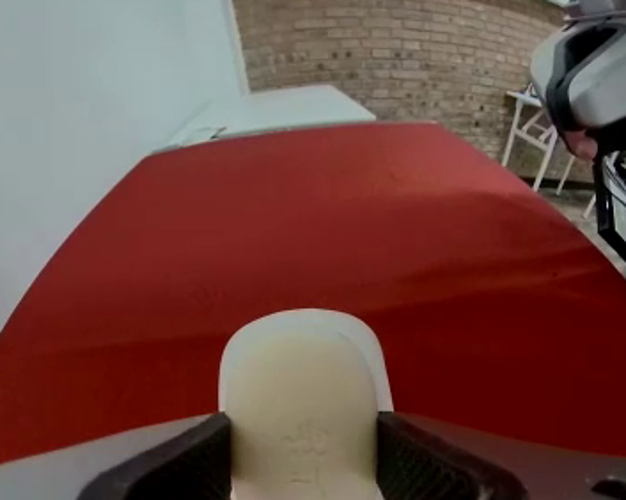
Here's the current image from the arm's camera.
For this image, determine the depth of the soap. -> Around 7.4 cm.
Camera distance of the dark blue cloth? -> I can't see the dark blue cloth here.
